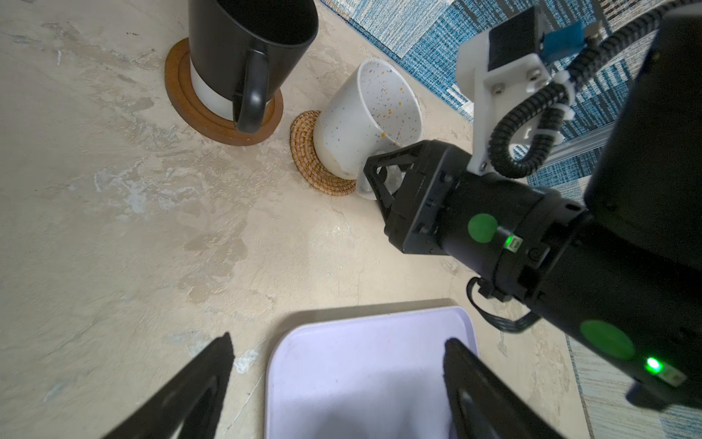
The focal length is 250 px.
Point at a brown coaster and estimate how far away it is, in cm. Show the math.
Pixel: (332, 185)
Edge pixels: (297, 117), (337, 195)
Size in pixels = sqrt((337 - 297)^2 + (195 - 117)^2) = 88 px
Physical size ≈ 9.8 cm
Depth = focal length * physical size / size in pixels = 250 * 9.8 / 88 = 27.8 cm
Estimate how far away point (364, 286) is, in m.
0.28
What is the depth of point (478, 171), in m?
0.15
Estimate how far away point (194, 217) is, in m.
0.20
